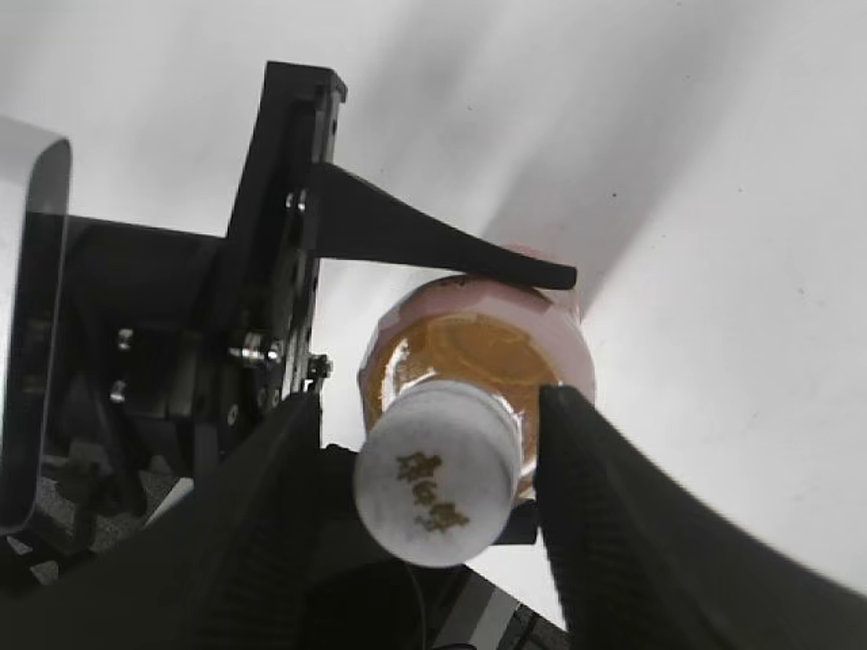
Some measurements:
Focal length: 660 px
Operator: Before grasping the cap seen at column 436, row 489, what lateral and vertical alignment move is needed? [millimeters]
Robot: 1 millimetre right, 6 millimetres down
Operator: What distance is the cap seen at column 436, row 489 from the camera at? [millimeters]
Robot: 117 millimetres
